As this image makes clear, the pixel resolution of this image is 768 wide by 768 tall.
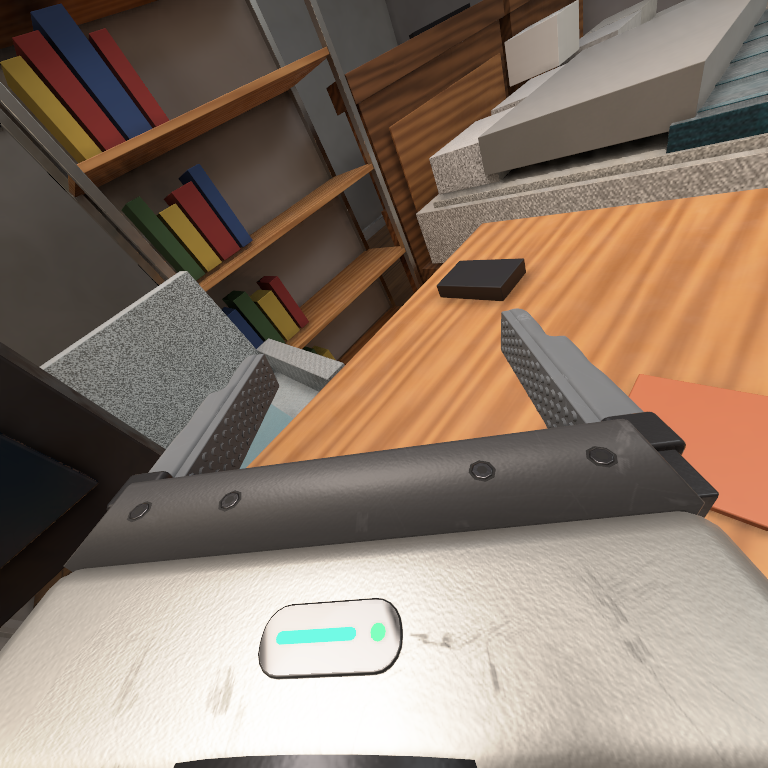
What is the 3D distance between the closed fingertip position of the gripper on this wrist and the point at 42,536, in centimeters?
33.1

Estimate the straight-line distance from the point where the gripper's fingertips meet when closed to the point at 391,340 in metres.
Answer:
0.477

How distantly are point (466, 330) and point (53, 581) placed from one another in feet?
8.411

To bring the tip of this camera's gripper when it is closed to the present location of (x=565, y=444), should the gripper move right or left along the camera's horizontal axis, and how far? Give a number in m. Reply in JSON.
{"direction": "right", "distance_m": 0.035}

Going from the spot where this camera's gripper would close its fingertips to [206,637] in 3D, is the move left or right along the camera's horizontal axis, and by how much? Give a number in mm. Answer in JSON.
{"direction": "left", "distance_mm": 24}

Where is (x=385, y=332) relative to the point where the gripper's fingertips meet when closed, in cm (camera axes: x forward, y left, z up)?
(50.1, -0.4, 9.1)

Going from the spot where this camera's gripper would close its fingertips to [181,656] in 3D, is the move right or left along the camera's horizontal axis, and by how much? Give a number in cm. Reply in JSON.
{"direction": "left", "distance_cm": 2.6}

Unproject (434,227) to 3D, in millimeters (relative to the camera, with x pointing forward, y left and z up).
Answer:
(1616, -258, 799)

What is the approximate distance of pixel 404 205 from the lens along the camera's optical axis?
5.432 ft

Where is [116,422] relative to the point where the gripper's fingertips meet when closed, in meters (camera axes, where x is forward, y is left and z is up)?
(0.139, 0.244, -0.051)

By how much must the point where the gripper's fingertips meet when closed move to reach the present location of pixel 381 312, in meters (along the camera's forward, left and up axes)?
(2.001, 0.016, 0.470)

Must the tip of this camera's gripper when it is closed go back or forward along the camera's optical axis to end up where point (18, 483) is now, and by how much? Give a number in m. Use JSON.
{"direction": "forward", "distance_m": 0.084}

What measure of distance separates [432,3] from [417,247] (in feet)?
9.794

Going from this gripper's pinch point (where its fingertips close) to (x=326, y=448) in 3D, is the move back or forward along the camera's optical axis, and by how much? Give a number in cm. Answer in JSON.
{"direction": "forward", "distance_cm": 33.9}

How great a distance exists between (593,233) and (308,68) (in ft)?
4.404

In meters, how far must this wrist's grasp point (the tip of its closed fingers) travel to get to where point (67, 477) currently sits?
0.287

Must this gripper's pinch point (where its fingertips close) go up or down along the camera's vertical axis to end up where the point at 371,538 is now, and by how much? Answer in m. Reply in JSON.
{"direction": "down", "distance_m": 0.041}

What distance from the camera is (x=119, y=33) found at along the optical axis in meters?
1.063

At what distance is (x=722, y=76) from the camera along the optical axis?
3.236ft

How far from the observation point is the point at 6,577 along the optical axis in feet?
0.824
